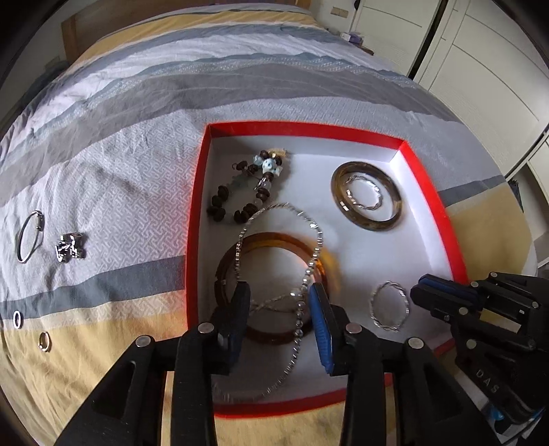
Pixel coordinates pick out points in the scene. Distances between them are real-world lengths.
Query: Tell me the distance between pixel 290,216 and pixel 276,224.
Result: Approx. 1.4cm.
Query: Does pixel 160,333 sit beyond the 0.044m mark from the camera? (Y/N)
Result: Y.
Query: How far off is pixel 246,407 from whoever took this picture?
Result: Approx. 8.1cm.
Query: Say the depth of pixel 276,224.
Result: Approx. 15.8cm.
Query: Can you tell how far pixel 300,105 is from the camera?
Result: Approx. 23.3cm.
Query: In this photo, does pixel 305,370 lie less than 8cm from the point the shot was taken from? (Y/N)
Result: N.
